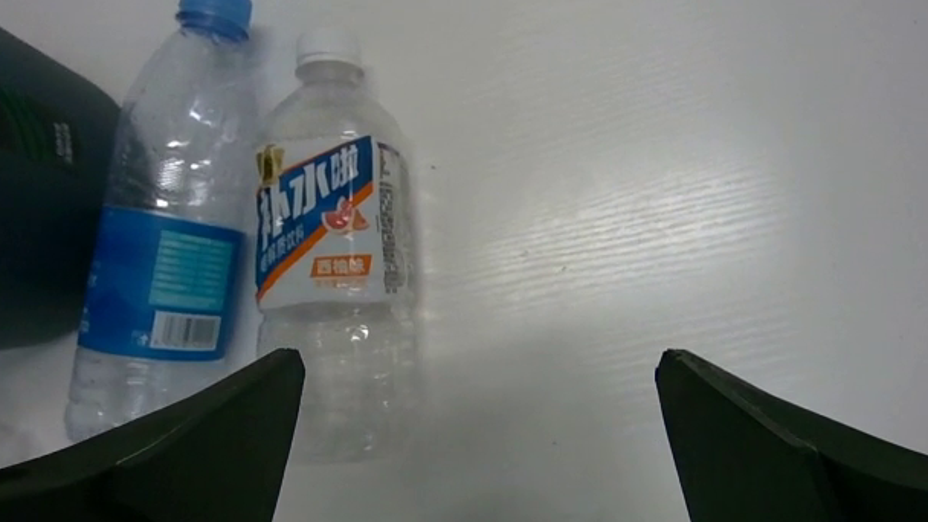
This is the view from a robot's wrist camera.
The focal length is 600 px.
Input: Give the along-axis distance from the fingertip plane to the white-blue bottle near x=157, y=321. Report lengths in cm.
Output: Roughly 7.5 cm.
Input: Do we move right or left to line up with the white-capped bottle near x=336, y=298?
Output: Left.
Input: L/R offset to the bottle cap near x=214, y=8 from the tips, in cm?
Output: 12.4 cm left.
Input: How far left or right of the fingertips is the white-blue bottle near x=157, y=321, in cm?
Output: 14.0 cm left.
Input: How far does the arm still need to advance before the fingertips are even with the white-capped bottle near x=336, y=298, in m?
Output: Roughly 0.076 m.
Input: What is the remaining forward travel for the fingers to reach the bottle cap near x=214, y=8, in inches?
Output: Roughly 7.8 in.
